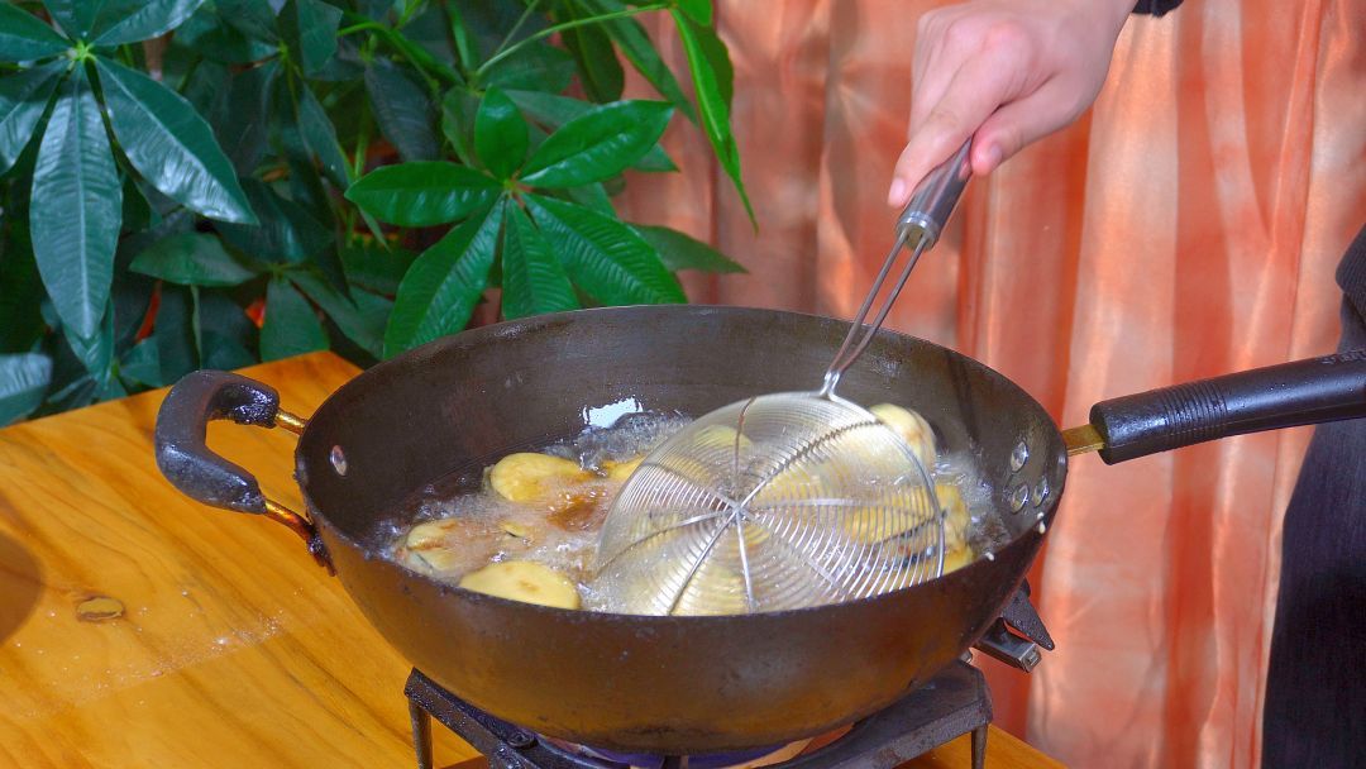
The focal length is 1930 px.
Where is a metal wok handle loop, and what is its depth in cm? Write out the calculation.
Pixel: (214, 467)
Opposite edges: (177, 381), (323, 564)
Apparent span = √((323 - 177)² + (564 - 381)²) = 234 px
Actual span ≈ 9.3 cm
Distance = focal length × actual span / apparent span = 1930 × 9.3 / 234 = 76.7 cm
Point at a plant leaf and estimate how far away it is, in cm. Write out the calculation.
Pixel: (75, 208)
Opposite edges: (79, 68), (81, 337)
Apparent span = √((81 - 79)² + (337 - 68)²) = 269 px
Actual span ≈ 15.9 cm
Distance = focal length × actual span / apparent span = 1930 × 15.9 / 269 = 114.1 cm
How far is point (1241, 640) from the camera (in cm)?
126.1
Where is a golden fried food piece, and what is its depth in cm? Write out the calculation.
Pixel: (524, 583)
Opposite edges: (464, 576), (578, 593)
Apparent span = √((578 - 464)² + (593 - 576)²) = 115 px
Actual span ≈ 4.6 cm
Distance = focal length × actual span / apparent span = 1930 × 4.6 / 115 = 77.2 cm
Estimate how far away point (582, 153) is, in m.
1.212
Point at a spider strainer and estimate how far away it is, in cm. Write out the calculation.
Pixel: (784, 490)
Opposite edges: (662, 612), (965, 146)
Apparent span = √((965 - 662)² + (612 - 146)²) = 556 px
Actual span ≈ 22.9 cm
Distance = focal length × actual span / apparent span = 1930 × 22.9 / 556 = 79.5 cm
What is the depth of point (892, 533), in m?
0.790
